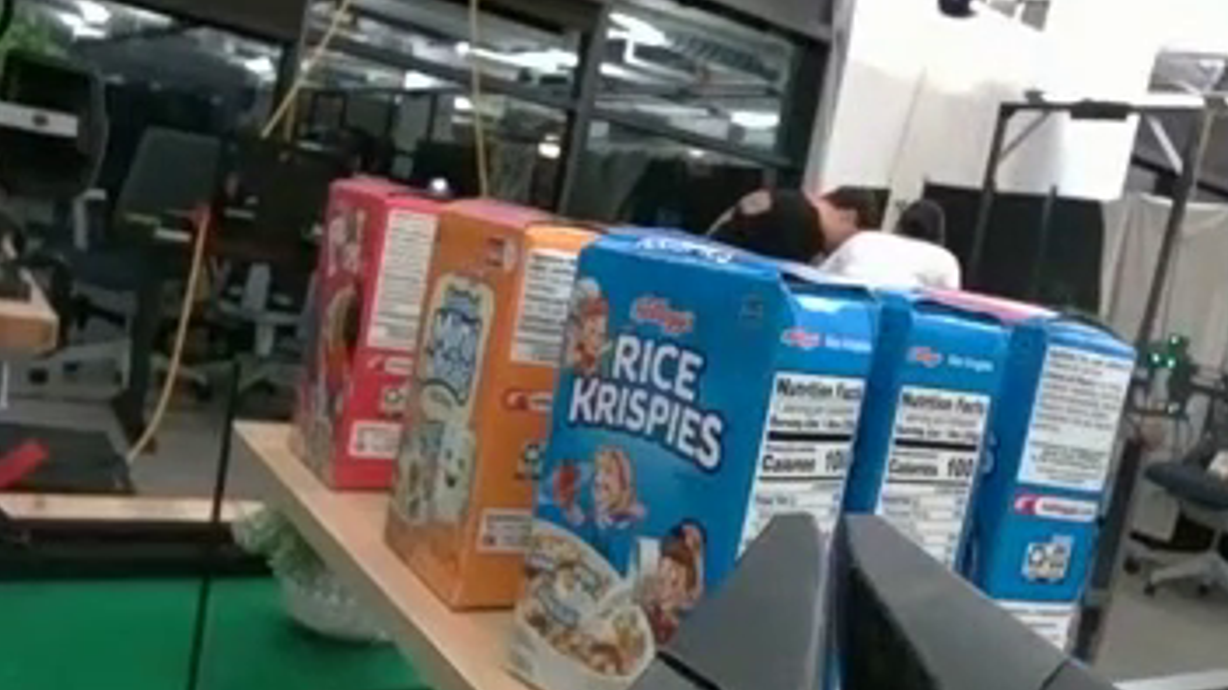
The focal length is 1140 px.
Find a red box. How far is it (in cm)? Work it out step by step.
Pixel: (379, 229)
Endpoints: (337, 488), (387, 184)
Size in pixels = √((387 − 337)² + (488 − 184)²) = 308 px
True size ≈ 12.1 cm
Depth = focal length × true size / size in pixels = 1140 × 12.1 / 308 = 44.8 cm
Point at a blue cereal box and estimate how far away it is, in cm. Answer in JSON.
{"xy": [715, 341], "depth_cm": 26.9}
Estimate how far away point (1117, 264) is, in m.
4.125
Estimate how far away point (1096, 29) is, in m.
4.774
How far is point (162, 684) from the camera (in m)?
0.551
